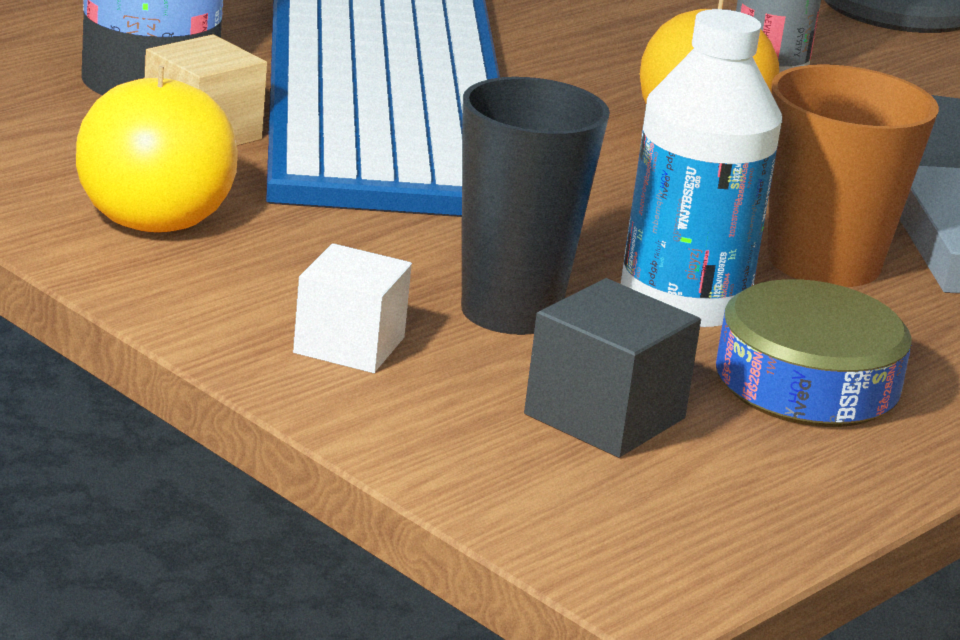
[INFO] point (403, 13) vs the bottle at (704, 173) farther: point (403, 13)
[INFO] distance from camera to the can at (813, 352) (centimeters): 107
[INFO] how much farther point (264, 105) is than point (361, 292) (centimeters): 28
[INFO] distance from the can at (813, 352) to point (264, 105) (centimeters): 41
[INFO] farther item, point (787, 54) vs the cup at (843, 169): point (787, 54)
[INFO] point (369, 137) camera distance (centimeters): 128
[INFO] point (493, 83) observed depth (centimeters): 112
